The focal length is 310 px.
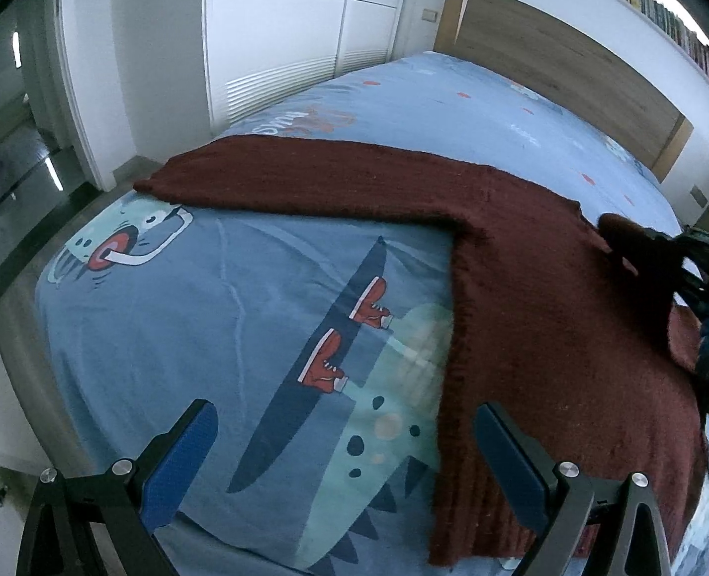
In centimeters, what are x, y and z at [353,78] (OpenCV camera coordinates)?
(0.2, -48.9, 58.7)

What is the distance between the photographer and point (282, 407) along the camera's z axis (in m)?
0.177

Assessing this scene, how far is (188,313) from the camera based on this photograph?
0.206m

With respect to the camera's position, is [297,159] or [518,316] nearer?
[518,316]

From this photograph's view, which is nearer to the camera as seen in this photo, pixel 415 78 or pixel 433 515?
pixel 433 515

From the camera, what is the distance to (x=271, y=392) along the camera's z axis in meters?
0.182

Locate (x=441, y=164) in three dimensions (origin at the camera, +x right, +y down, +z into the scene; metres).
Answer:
(0.106, -0.152, 0.343)

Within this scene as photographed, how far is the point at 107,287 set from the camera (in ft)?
0.683

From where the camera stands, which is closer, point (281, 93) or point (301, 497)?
point (301, 497)

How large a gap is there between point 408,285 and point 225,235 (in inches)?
6.54

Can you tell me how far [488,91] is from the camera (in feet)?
2.512

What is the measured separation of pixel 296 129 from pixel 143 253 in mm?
267

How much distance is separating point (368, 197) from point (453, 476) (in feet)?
0.807

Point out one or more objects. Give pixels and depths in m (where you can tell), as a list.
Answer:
- dark red knitted sweater [540, 296]: 0.237 m
- wooden headboard [565, 67]
- blue printed bedsheet [192, 336]: 0.196 m

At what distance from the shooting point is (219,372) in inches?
7.26

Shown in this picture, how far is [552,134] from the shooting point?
63.2 cm

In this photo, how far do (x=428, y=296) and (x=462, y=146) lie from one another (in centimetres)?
31.2

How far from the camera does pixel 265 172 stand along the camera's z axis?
30.4 cm
